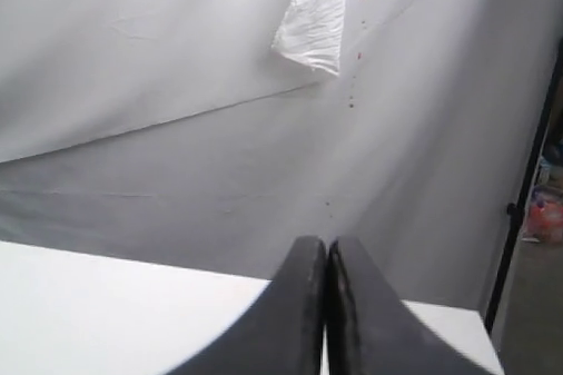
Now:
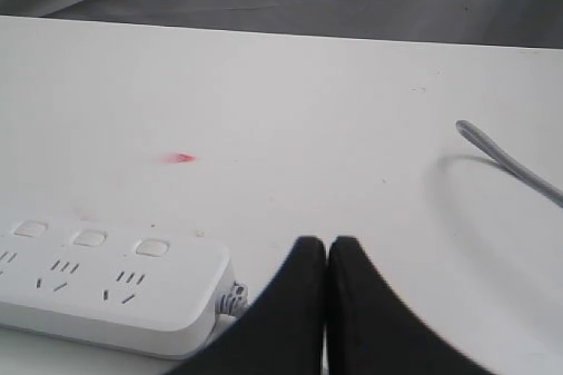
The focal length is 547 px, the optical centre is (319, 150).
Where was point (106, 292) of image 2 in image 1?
out of view
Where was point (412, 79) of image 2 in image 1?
hidden
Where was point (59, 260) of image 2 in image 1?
out of view
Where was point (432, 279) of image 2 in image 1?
out of view
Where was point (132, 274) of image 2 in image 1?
out of view
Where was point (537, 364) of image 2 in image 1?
out of view
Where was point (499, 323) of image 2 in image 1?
out of view
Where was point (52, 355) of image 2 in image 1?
out of view
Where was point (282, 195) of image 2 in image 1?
out of view
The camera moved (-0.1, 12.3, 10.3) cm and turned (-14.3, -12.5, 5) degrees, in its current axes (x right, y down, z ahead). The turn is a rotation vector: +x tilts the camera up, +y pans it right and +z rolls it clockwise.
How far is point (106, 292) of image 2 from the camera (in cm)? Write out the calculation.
In image 1: out of view, so can't triangulate
Depth ≈ 30.9 cm
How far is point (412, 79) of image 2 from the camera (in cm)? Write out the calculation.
In image 1: hidden, so can't triangulate
Depth ≈ 60.2 cm
